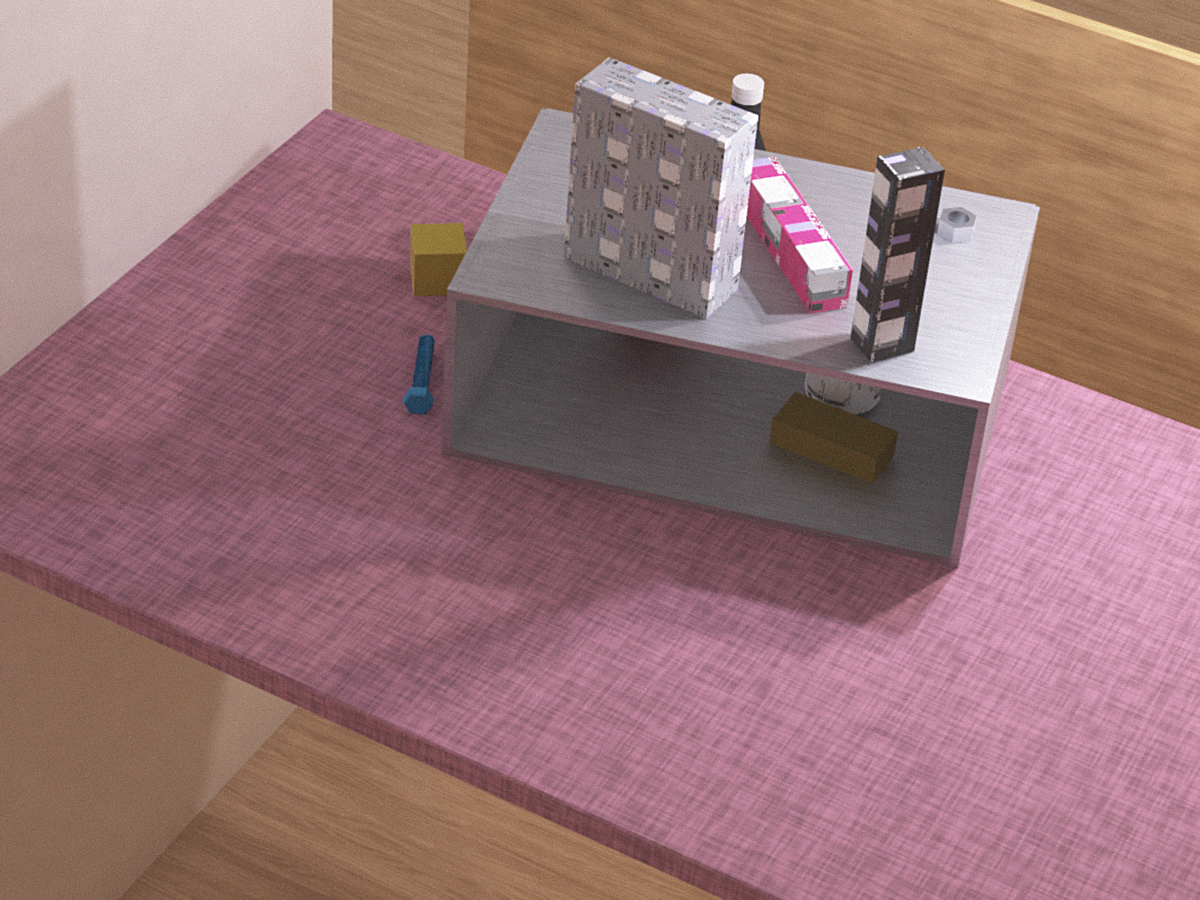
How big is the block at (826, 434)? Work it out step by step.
Real size ≈ 11.6 cm
Opposite edges: (775, 415), (890, 459)
Size in pixels = sqrt((890 - 775)^2 + (459 - 415)^2) = 123 px
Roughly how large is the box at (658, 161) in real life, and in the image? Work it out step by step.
Real size ≈ 19.5 cm
Opposite edges: (644, 291), (668, 81)
Size in pixels = sqrt((668 - 644)^2 + (291 - 81)^2) = 211 px
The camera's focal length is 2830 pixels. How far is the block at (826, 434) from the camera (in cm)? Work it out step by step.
Distance = focal length * real size / size in pixels = 2830 * 11.6 / 123 = 266.9 cm
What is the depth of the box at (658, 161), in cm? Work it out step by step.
Distance = focal length * real size / size in pixels = 2830 * 19.5 / 211 = 261.5 cm
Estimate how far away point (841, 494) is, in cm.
263.2
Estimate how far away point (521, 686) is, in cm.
242.3
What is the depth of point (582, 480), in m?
2.63
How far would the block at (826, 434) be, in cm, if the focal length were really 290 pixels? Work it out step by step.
Distance = focal length * real size / size in pixels = 290 * 11.6 / 123 = 27.3 cm
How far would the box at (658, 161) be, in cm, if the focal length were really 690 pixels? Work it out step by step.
Distance = focal length * real size / size in pixels = 690 * 19.5 / 211 = 63.8 cm
